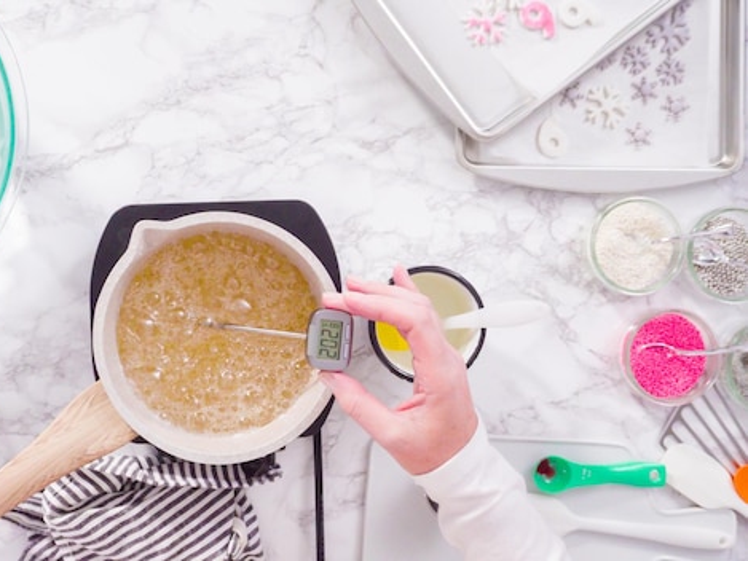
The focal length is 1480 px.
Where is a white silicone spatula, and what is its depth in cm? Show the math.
Pixel: (630, 528)
Edges: (533, 504), (732, 544)
Apparent size = √((732 − 533)² + (544 − 504)²) = 203 px
True size ≈ 17.2 cm
Depth = focal length × true size ÷ apparent size = 1480 × 17.2 ÷ 203 = 125.4 cm
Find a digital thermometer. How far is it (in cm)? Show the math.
Pixel: (316, 338)
Edges: (204, 322), (351, 343)
Apparent size = √((351 − 204)² + (343 − 322)²) = 148 px
True size ≈ 11.0 cm
Depth = focal length × true size ÷ apparent size = 1480 × 11.0 ÷ 148 = 110.0 cm
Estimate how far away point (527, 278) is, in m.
1.255
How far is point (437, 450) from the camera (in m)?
1.092
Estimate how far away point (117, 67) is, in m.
1.226
